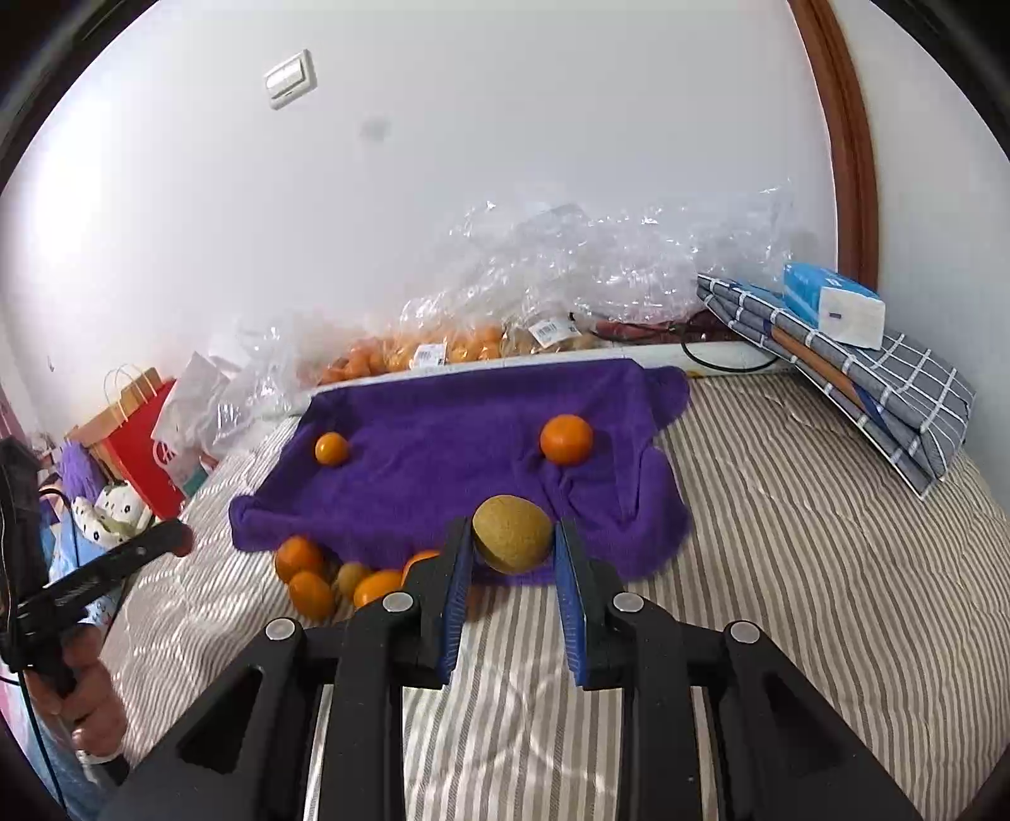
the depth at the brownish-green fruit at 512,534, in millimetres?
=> ~108 mm.
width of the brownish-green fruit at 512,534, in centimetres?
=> ~2.3 cm.
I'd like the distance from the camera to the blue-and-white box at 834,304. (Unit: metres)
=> ~0.272 m.
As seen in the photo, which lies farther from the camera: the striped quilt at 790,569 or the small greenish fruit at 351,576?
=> The small greenish fruit.
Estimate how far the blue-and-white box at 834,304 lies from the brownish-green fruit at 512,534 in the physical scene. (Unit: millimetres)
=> ~389 mm.
